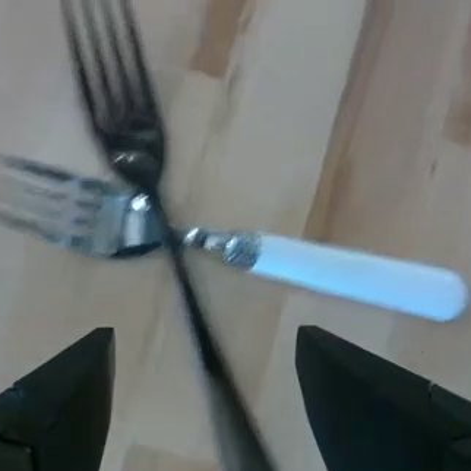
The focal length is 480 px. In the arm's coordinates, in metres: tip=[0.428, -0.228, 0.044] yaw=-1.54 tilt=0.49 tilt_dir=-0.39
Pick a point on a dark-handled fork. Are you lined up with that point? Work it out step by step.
Dark-handled fork: pixel (186, 293)
Going straight down, the gripper lands at: (165, 338)
Error right in the image ≈ 0.006 m
Error up in the image ≈ 0.016 m
Image right, in the arm's axes = (cos(yaw), sin(yaw)) = (cos(-1.54), sin(-1.54)) = (0.031, -1.000)
Image up, in the arm's axes = (-sin(yaw), cos(yaw)) = (1.000, 0.031)
Move = error right × image right + error up × image up = 0.006 × (0.031, -1.000) + 0.016 × (1.000, 0.031) = (0.016, -0.006) m
Goal = tip + move = (0.428, -0.228) + (0.016, -0.006) = (0.444, -0.234) m
Length of the move = √(0.016² + (-0.006)²) = 0.017 m
Lined up (within 0.02 m)? 0.017 < 0.02, so yes
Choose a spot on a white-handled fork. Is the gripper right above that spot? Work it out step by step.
White-handled fork: pixel (338, 274)
Going straight down, the gripper lands at: (165, 338)
Error right in the image ≈ 0.063 m
Error up in the image ≈ 0.022 m
Image right, in the arm's axes = (cos(yaw), sin(yaw)) = (cos(-1.54), sin(-1.54)) = (0.031, -1.000)
Image up, in the arm's axes = (-sin(yaw), cos(yaw)) = (1.000, 0.031)
Move = error right × image right + error up × image up = 0.063 × (0.031, -1.000) + 0.022 × (1.000, 0.031) = (0.024, -0.062) m
Goal = tip + move = (0.428, -0.228) + (0.024, -0.062) = (0.452, -0.290) m
Length of the move = √(0.024² + (-0.062)²) = 0.066 m
Lined up (within 0.02 m)? 0.066 ≥ 0.02, so no
